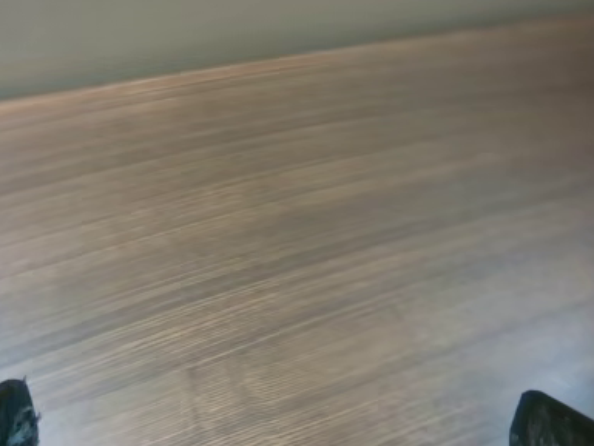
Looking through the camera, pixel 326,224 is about 16.9 in away.
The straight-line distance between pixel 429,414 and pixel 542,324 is 5.1 in.
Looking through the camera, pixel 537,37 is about 23.8 in away.
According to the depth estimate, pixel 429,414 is 14.2 in from the camera.
